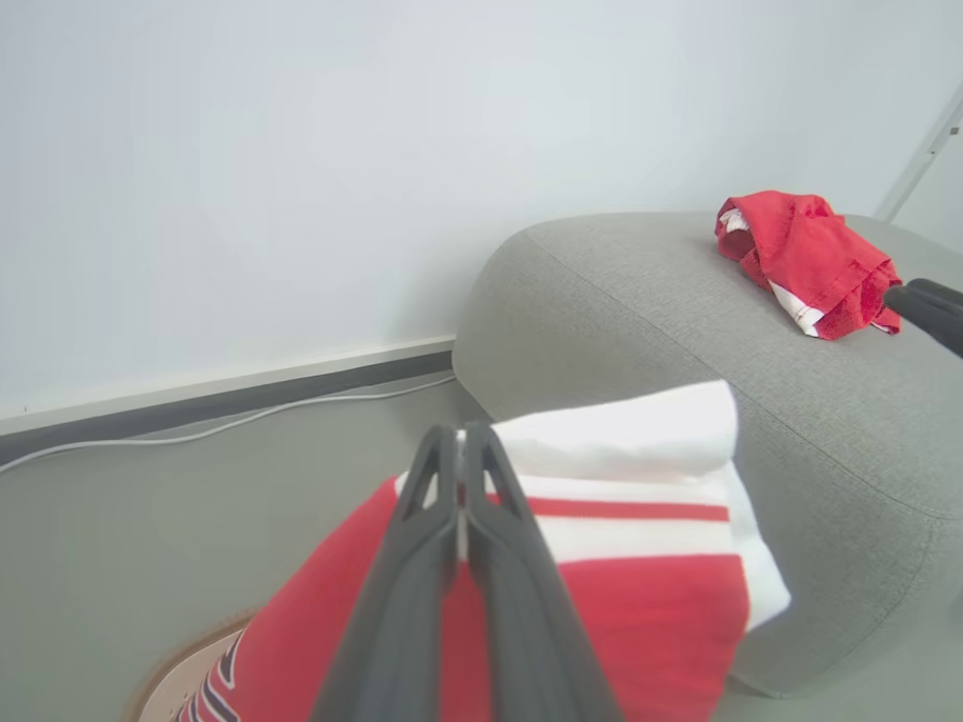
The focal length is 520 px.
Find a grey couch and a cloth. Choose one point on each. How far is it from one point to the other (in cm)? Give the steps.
Grey couch: pixel (887, 448), depth ≈ 37.7 cm
Cloth: pixel (808, 259), depth ≈ 46.0 cm
Difference across the image ≈ 16.5 cm
Depth difference = 46.0 - 37.7 = 8.3 cm
Total distance = √(difference across the image² + depth difference²) = √(16.5² + 8.3²) = 18.5 cm
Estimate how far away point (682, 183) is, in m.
1.006
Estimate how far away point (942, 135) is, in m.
1.180
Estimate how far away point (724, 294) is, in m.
0.504
